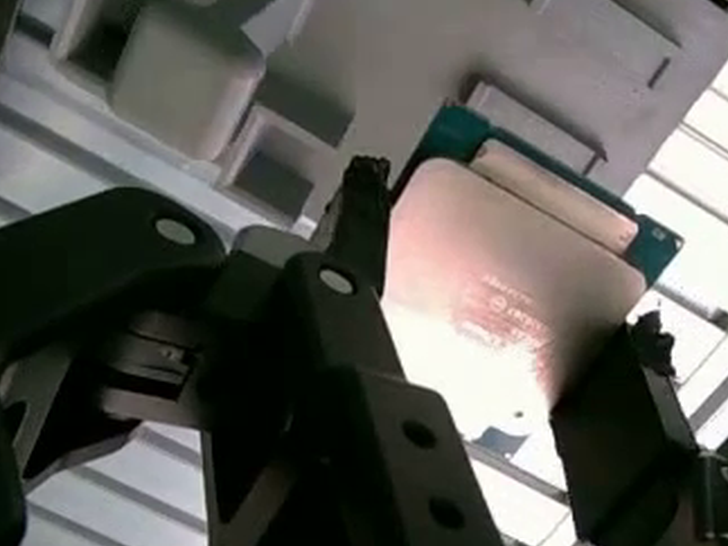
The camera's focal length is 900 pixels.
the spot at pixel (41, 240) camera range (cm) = 9.8
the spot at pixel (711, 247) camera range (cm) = 36.9
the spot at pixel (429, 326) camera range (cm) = 14.5
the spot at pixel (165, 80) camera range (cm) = 21.4
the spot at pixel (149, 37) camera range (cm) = 21.0
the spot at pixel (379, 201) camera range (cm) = 13.9
